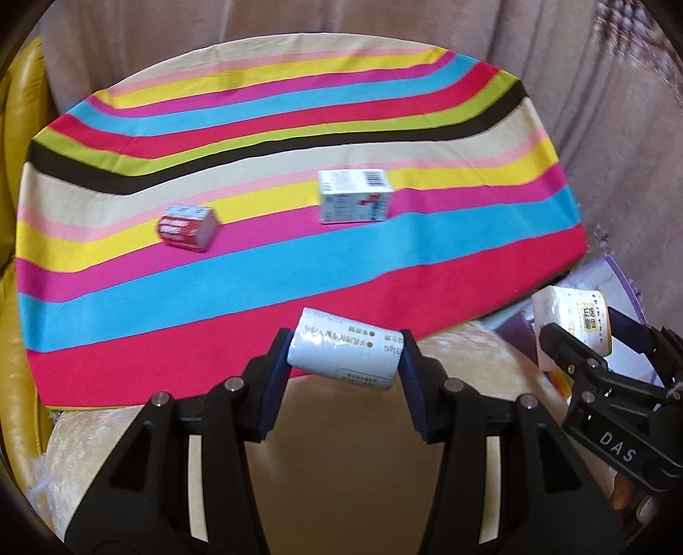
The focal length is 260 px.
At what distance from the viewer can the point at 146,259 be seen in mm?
223

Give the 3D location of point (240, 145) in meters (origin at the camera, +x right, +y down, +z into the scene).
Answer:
(-0.163, -0.191, 0.356)

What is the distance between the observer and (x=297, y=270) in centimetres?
23.0

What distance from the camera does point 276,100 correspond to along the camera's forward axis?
430 millimetres

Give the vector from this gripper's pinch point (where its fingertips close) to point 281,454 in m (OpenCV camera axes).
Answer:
(-0.042, 0.089, 0.010)

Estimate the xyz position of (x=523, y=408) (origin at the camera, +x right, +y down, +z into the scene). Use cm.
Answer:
(5.6, 4.4, 6.0)

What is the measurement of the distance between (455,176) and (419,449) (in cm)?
34.4

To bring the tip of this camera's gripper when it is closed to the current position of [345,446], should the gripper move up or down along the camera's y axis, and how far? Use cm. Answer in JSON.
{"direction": "down", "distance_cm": 8.5}

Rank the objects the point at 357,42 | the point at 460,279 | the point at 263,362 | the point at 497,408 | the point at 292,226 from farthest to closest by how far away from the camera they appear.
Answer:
the point at 357,42, the point at 292,226, the point at 460,279, the point at 263,362, the point at 497,408

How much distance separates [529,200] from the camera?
0.339 metres

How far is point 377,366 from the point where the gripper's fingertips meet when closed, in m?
0.034

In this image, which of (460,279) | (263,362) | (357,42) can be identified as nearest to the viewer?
(263,362)

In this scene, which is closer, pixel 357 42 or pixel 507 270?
pixel 507 270

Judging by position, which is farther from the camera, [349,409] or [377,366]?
[349,409]

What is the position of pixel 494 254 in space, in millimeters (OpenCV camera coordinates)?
(166, -16, 261)

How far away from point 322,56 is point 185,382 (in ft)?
2.056

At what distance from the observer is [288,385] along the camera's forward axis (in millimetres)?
171

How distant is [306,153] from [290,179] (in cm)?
6.8

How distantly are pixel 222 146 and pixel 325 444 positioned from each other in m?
0.416

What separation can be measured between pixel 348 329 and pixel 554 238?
36.2 cm

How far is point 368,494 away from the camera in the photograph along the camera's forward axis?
0.127 meters

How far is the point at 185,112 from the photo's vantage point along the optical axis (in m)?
0.377

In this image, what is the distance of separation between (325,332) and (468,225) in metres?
0.248

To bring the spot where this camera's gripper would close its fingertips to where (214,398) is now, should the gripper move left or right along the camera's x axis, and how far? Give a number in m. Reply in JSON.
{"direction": "left", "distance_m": 0.039}

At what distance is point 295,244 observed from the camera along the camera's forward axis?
24.6 centimetres

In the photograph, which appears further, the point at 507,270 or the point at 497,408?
the point at 507,270

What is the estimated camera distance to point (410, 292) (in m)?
0.223
